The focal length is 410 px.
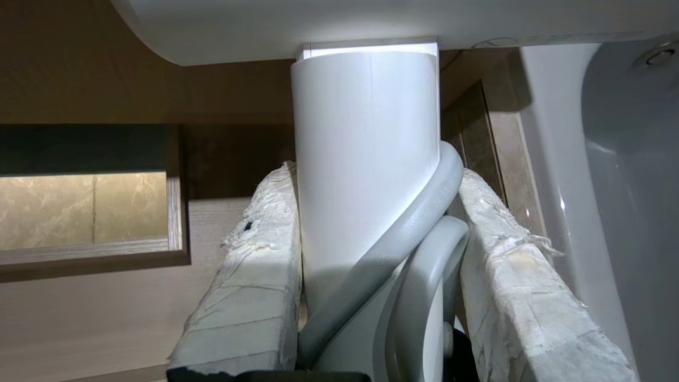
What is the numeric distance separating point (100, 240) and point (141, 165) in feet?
0.487

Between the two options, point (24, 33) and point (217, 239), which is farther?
point (217, 239)

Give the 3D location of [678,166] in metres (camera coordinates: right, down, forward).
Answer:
(0.741, -0.052, 0.873)

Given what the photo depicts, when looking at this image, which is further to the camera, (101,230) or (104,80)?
(101,230)

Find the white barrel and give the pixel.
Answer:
[369, 140]

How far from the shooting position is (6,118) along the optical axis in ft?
1.435

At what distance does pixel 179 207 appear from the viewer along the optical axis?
23.30 inches

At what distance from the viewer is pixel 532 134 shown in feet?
1.744

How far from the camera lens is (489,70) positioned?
53.9 centimetres

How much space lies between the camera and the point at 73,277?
0.628 meters

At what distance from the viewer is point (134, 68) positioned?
374mm

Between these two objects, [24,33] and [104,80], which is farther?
[104,80]

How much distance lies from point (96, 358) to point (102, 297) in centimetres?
9.1

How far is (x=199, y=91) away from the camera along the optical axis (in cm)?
43.9

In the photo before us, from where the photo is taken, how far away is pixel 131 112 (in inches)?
18.33

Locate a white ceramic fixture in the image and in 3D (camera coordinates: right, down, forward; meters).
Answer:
(664, 224), at (0.736, 0.076, 0.903)

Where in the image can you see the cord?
(404, 238)

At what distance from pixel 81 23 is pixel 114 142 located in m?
0.483

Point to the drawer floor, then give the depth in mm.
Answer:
[62, 314], 611 mm

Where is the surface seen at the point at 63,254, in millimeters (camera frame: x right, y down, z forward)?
(-359, 84, 529)

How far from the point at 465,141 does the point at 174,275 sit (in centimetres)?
50.6
